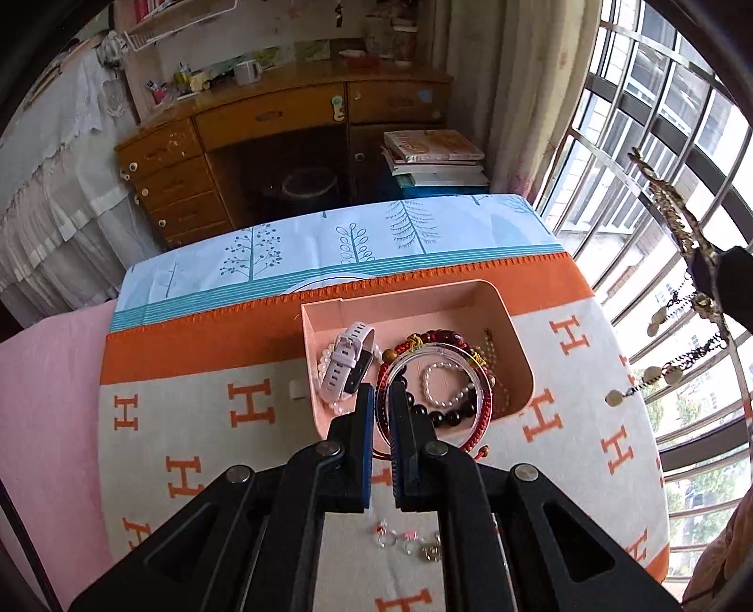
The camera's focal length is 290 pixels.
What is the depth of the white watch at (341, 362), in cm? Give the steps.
Physical size ≈ 6.6 cm
Edge pixels: (320, 397), (366, 324)
Size in the image = √((366 − 320)² + (397 − 324)²) = 86 px
Distance from the camera = focal length × physical size / size in the image = 290 × 6.6 / 86 = 22.3 cm
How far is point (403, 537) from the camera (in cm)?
18.7
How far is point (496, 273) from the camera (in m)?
0.32
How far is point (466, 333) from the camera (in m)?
0.28
